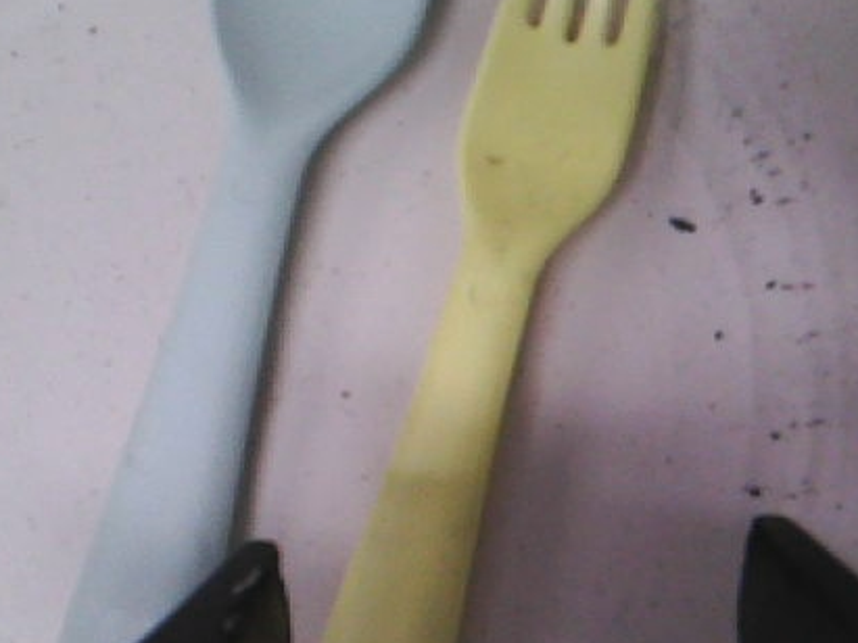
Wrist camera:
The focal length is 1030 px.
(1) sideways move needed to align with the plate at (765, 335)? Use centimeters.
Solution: In the left-right direction, the plate at (765, 335) is displaced from the claw by 3.6 centimeters right.
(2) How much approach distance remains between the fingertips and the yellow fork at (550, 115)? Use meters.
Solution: Ignoring sideways offset, the yellow fork at (550, 115) is ahead of the fingertips along the approach axis by 0.056 meters.
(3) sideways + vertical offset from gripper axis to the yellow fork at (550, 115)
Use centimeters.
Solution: The alignment correction needed for the yellow fork at (550, 115) in the gripper's own frame is 0.3 centimeters right and 4.7 centimeters up.
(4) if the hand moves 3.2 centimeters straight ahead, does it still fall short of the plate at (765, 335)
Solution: Yes
